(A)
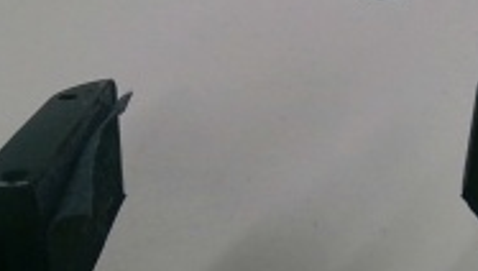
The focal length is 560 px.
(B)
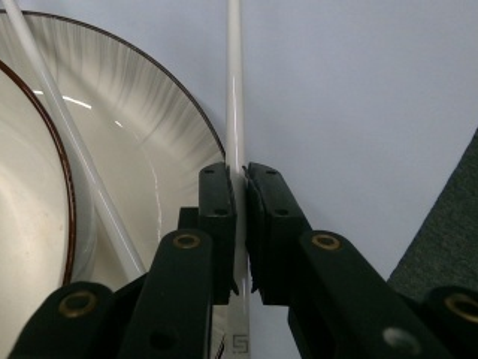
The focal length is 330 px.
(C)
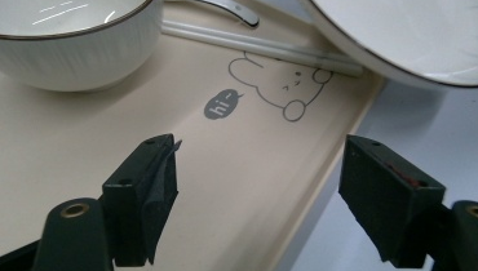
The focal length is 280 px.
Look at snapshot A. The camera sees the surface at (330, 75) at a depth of 16 centimeters.
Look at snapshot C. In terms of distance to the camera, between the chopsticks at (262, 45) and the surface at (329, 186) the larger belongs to the chopsticks at (262, 45).
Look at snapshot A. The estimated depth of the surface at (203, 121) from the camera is 15 centimeters.
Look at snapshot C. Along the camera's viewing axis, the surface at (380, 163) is 8 centimeters out.
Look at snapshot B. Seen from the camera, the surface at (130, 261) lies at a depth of 13 centimeters.
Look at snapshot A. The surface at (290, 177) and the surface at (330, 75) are 4 centimeters apart.
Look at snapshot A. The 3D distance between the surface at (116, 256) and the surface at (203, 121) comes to 4 centimeters.
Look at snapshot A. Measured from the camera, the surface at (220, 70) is 16 centimeters away.
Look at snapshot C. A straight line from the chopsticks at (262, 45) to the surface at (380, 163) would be 17 centimeters long.
